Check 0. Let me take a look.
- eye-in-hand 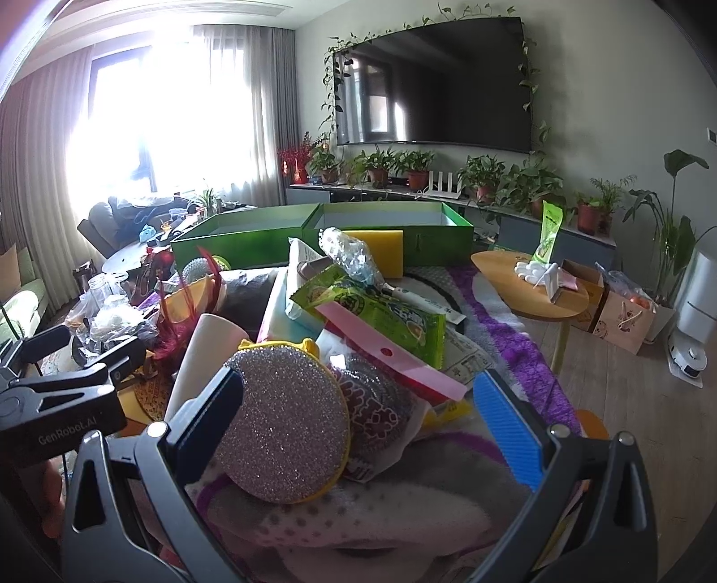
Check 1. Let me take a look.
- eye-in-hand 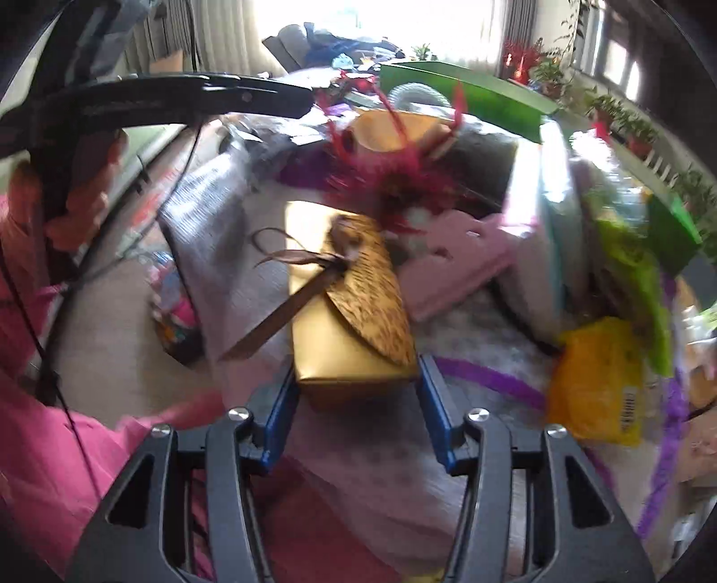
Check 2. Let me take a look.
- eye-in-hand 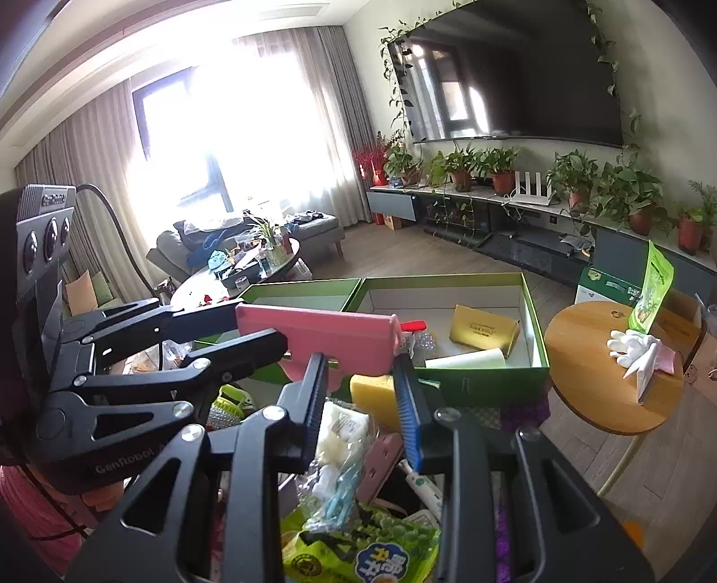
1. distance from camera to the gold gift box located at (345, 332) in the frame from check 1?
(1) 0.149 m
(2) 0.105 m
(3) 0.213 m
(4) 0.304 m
(2) 0.105 m
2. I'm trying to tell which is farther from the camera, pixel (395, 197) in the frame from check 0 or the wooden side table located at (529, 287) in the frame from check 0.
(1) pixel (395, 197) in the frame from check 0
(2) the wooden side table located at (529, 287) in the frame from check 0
(1) pixel (395, 197) in the frame from check 0
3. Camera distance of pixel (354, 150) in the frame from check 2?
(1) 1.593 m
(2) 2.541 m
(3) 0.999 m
(2) 2.541 m
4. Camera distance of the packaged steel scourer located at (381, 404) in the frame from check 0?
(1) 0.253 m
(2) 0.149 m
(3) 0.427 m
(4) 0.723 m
(2) 0.149 m
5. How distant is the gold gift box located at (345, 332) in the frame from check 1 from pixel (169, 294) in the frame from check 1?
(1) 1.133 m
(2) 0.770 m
(2) 0.770 m
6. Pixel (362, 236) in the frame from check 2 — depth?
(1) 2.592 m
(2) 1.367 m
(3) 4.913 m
(1) 2.592 m
